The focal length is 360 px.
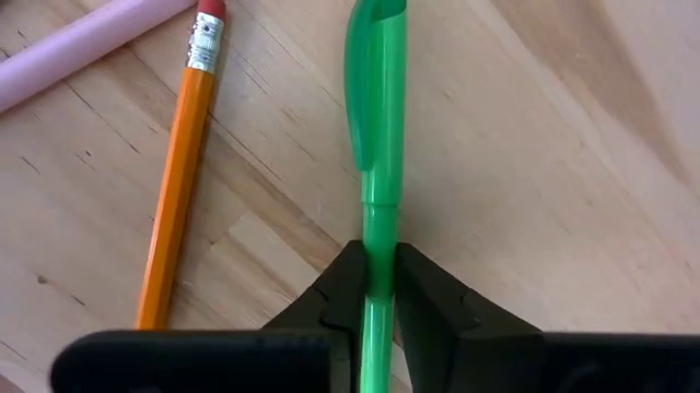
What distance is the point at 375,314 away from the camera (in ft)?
0.308

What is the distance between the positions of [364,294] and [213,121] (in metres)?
0.062

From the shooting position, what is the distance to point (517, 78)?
0.102 m

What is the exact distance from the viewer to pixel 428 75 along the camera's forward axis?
0.328ft

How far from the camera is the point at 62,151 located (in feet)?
0.312

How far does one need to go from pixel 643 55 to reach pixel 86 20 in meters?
0.154

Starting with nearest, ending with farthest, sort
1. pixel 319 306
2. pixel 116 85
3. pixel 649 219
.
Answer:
pixel 319 306 < pixel 116 85 < pixel 649 219

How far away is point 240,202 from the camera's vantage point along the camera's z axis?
0.101 meters

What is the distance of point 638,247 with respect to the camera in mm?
115

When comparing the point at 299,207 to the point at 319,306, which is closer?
the point at 319,306

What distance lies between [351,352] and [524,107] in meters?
0.086

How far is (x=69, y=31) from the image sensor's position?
0.287 ft

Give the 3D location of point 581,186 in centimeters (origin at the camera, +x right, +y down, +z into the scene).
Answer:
(7.2, -0.4, 11.0)

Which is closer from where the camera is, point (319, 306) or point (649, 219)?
point (319, 306)

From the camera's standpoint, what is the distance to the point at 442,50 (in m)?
0.099

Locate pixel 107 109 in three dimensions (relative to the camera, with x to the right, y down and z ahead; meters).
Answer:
(-0.066, -0.024, 0.095)

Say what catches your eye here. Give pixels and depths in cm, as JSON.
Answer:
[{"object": "orange pencil", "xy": [175, 197], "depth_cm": 9.3}, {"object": "green pen", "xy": [376, 142], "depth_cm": 8.8}]

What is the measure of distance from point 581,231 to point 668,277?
3.7cm
